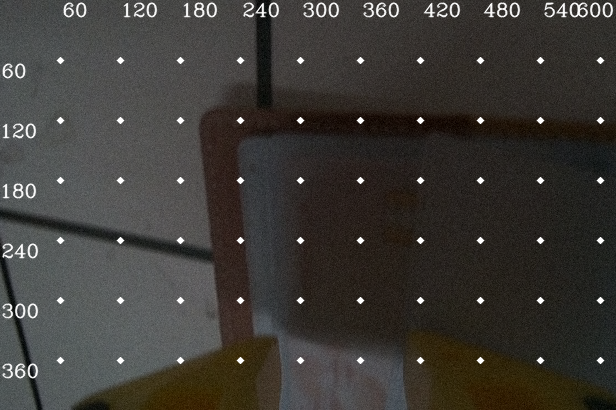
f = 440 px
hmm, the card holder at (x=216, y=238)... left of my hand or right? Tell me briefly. My answer: left.
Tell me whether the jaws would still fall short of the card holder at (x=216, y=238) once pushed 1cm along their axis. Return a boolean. true
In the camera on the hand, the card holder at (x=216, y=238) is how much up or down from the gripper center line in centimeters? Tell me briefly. It's 1.6cm up.
